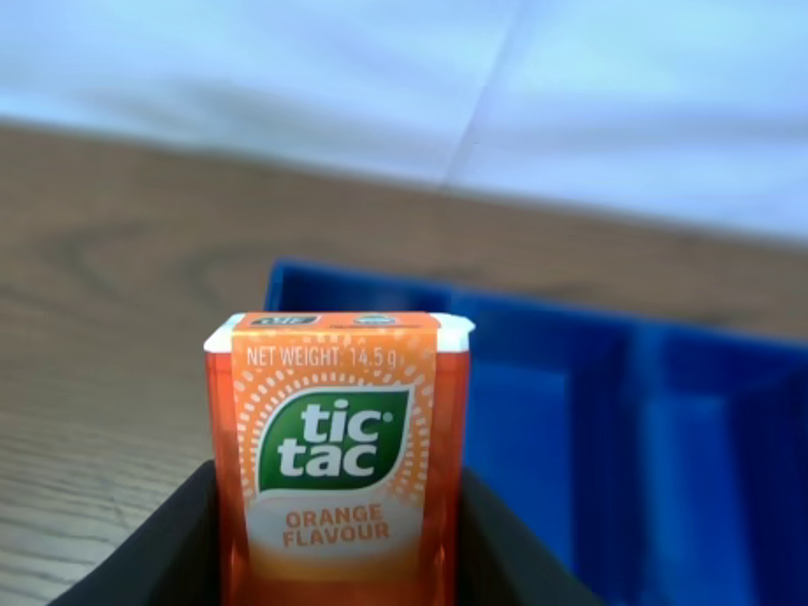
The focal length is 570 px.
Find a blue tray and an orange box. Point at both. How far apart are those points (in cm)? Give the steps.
Blue tray: pixel (657, 440), depth ~ 27.2 cm
Orange box: pixel (336, 385), depth ~ 7.6 cm
Difference in the image plane ~ 16.9 cm
Depth difference = 27.2 - 7.6 = 19.6 cm
Total distance = sqrt(difference in the image plane**2 + depth difference**2) = sqrt(16.9**2 + 19.6**2) = 25.9 cm
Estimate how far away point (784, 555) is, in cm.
28.3
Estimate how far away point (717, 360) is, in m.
0.315
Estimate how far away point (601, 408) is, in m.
0.311
